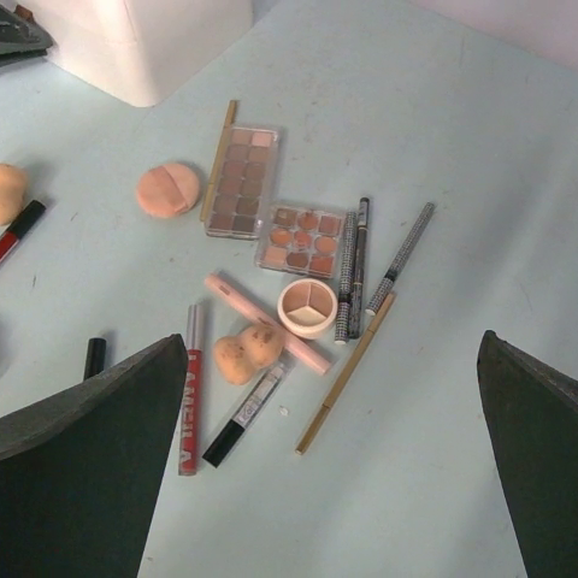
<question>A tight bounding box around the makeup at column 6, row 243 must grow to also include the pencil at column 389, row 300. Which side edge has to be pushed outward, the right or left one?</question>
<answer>right</answer>
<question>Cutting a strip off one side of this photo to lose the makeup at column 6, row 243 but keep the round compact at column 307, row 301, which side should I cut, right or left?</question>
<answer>left</answer>
